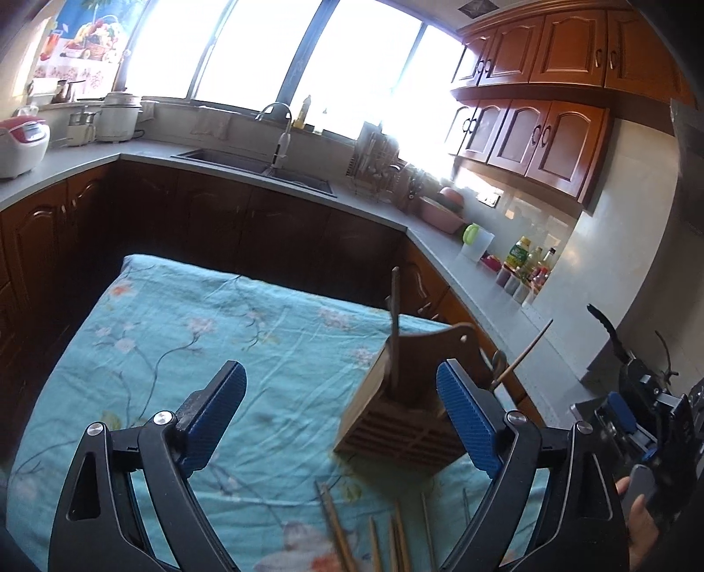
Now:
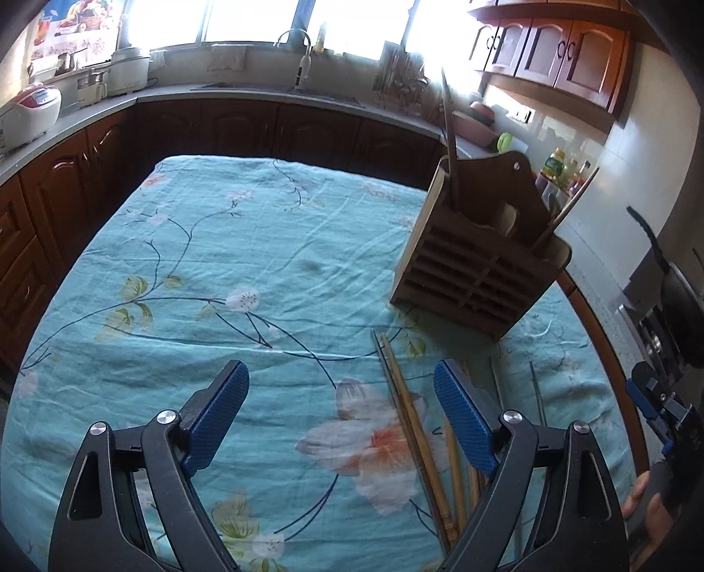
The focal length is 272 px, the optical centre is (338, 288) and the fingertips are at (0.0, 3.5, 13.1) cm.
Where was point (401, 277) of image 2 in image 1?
[343, 435]
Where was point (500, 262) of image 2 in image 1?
[431, 433]
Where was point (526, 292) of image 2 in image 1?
[456, 448]
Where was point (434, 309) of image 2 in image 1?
[373, 457]
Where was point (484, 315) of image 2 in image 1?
[418, 462]
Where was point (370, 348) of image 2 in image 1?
[313, 495]
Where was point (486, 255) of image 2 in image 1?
[419, 429]
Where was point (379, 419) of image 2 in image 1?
[318, 549]
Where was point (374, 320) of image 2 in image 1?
[317, 470]
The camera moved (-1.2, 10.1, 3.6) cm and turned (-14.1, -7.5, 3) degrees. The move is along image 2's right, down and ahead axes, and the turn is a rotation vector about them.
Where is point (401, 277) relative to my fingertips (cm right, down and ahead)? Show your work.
Match in image 1: (343, 435)
Lens distortion: too large to triangulate
Depth ≈ 25.2 cm
Right of the camera = (x − centre x) × depth ÷ focal length = (401 − 338) × 25.2 ÷ 272 = 5.8 cm
Down from the camera = (y − centre y) × depth ÷ focal length = (277 − 288) × 25.2 ÷ 272 = -1.0 cm
From the fingertips = (right, down, depth) − fingertips = (5.8, -1.0, 25.2) − (0.0, 3.5, 13.1) = (5.8, -4.5, 12.1) cm
Between the fingers? no
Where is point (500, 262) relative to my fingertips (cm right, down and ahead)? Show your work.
Match in image 1: (431, 433)
Lens distortion: too large to triangulate
Depth ≈ 20.8 cm
Right of the camera ≈ 14.3 cm
Down from the camera ≈ -2.3 cm
From the fingertips = (right, down, depth) − fingertips = (14.3, -2.3, 20.8) − (0.0, 3.5, 13.1) = (14.3, -5.8, 7.7) cm
Between the fingers? no
